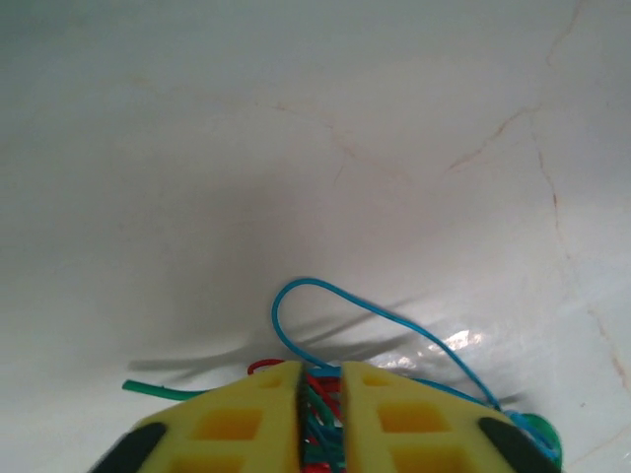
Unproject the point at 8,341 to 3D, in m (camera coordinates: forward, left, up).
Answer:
(0.118, 0.094, -0.032)

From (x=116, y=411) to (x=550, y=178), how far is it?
17.2cm

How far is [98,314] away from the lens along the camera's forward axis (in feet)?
0.398

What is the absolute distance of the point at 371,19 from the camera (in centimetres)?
12.8

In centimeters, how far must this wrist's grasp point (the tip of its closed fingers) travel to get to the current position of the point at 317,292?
4.2

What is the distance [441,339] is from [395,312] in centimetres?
2.1

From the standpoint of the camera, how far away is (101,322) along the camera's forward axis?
122mm

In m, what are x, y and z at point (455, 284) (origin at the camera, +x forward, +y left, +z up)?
(0.140, -0.051, -0.018)

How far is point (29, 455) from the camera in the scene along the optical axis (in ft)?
0.397

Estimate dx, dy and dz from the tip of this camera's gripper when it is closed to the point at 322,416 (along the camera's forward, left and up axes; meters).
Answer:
(0.026, -0.001, -0.021)

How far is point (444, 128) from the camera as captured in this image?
0.135 m

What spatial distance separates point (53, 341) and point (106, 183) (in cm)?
5.2

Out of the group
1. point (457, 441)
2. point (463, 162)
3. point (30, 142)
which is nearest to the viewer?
point (457, 441)

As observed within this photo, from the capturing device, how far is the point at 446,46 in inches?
5.25

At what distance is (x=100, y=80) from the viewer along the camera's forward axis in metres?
0.117

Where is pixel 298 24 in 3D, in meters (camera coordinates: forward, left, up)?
(0.125, 0.006, 0.069)

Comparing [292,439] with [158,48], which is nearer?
[292,439]

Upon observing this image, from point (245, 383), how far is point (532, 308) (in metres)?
0.118

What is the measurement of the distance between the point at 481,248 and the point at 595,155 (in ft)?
0.192

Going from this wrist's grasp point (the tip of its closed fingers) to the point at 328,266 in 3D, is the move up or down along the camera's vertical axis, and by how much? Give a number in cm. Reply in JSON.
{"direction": "up", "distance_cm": 2.4}

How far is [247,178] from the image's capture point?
0.126 m

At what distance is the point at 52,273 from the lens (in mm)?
118

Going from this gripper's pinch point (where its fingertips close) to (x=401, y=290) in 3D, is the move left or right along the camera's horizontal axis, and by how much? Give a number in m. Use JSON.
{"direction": "right", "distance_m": 0.029}

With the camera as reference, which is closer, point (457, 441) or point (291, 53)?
point (457, 441)

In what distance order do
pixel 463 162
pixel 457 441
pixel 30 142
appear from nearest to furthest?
pixel 457 441
pixel 30 142
pixel 463 162

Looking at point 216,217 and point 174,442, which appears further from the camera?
point 216,217

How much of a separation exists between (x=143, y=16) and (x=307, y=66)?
0.052m
